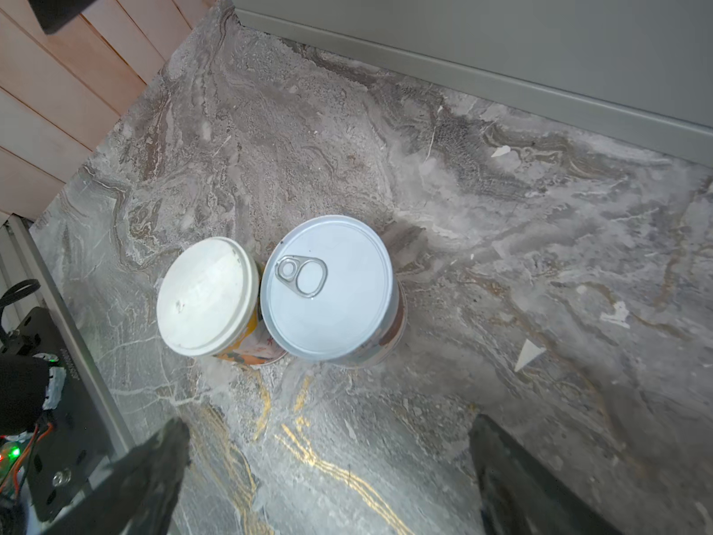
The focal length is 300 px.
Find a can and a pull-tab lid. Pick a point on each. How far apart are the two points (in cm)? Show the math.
Can: pixel (208, 310), depth ≈ 16.4 cm
Pull-tab lid: pixel (327, 286), depth ≈ 15.8 cm
Gap in the image plane ≈ 6.6 cm
Depth gap = 16.4 − 15.8 = 0.6 cm
Total distance = √(gap in the image plane² + depth gap²) = √(6.6² + 0.6²) = 6.6 cm
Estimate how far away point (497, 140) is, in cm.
21.8
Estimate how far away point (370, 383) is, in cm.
19.2
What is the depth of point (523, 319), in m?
0.174
